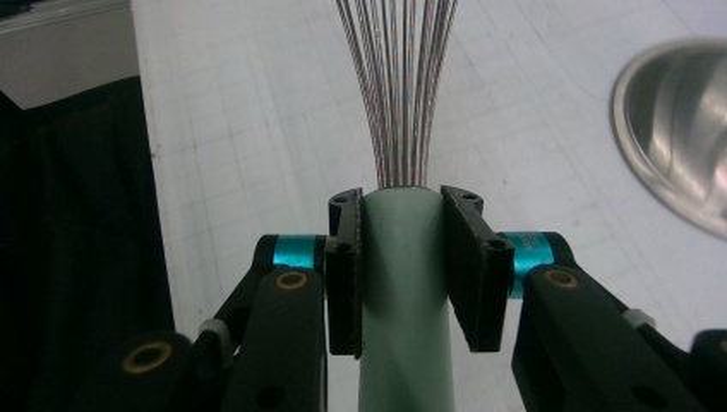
Find the depth of pixel 498,289. (in centimetres) Leave out the unit. -> 7.1
Checking: how far is pixel 71,158 from my camera right now (centimetres)? Leave out the unit. -> 37.3
How far are pixel 309,143 and pixel 408,167 from each other (centimetres)? Leave out the unit. -> 14.2
